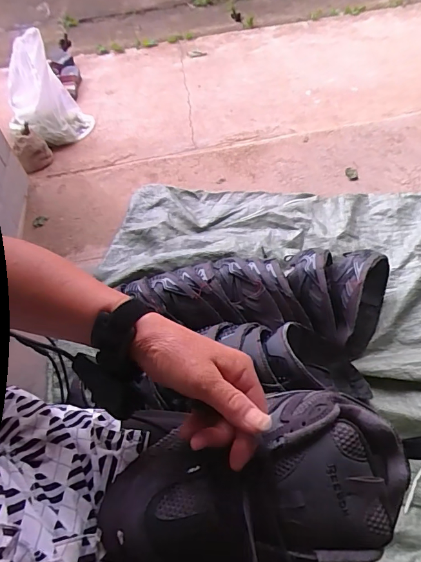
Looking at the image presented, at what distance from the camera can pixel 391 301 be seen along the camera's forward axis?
2.900ft

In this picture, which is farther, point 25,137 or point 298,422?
point 25,137

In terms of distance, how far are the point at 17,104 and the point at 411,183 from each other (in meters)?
1.184

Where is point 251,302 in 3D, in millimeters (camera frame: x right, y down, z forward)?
(78, 42, 766)

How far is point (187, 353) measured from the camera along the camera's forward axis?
30.4 cm

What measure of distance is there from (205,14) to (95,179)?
1.272m

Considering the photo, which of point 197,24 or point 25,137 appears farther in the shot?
point 197,24

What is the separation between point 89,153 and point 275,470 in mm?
1187

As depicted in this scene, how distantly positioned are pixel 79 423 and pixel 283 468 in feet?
0.703

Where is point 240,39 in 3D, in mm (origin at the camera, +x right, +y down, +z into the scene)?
(129, -1022, 1689)

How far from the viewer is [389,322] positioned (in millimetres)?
855

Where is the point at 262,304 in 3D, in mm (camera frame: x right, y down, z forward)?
(99, 45, 767)

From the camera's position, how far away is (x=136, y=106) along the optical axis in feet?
4.636

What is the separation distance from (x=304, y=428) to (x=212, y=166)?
0.996 metres

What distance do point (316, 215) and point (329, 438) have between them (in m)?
0.814

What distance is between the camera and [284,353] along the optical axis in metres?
0.628

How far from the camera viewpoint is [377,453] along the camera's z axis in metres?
0.332

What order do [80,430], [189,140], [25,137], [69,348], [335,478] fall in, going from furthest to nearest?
[189,140] > [25,137] > [69,348] > [80,430] > [335,478]

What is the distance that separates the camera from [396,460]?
32.7 cm

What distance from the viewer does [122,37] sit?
180.3cm

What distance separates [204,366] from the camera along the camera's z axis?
30.0 cm

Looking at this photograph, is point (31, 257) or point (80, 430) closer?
point (31, 257)

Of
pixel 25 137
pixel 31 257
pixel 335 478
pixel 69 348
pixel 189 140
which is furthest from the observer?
pixel 189 140
